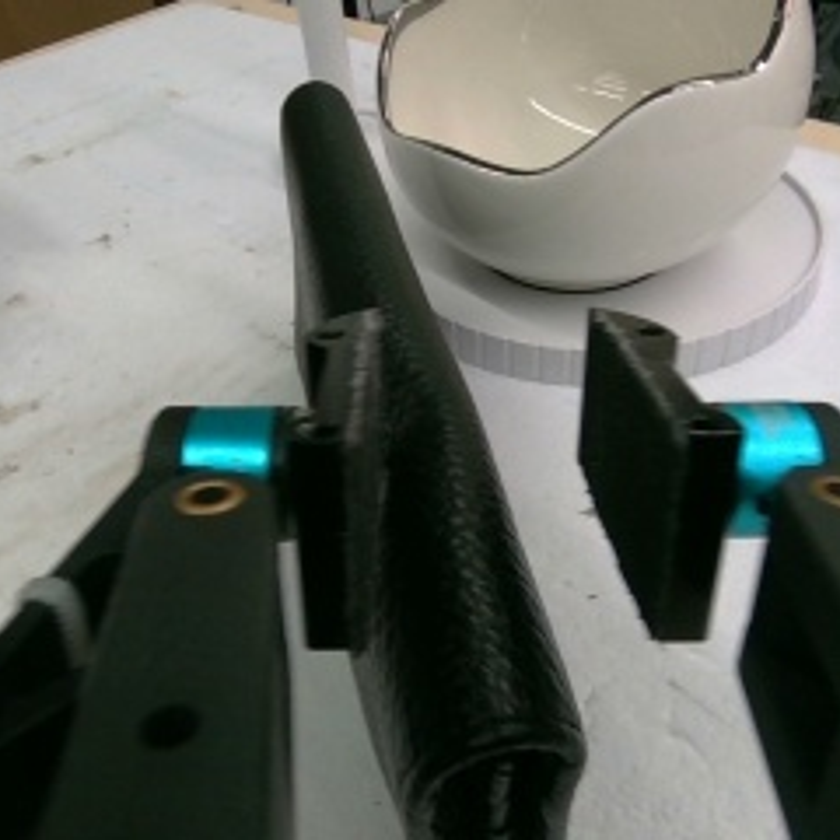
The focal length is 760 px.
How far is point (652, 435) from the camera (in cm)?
9.1
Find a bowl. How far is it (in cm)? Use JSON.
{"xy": [519, 71], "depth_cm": 28.6}
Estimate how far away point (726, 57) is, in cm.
23.3
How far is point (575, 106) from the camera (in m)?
0.292
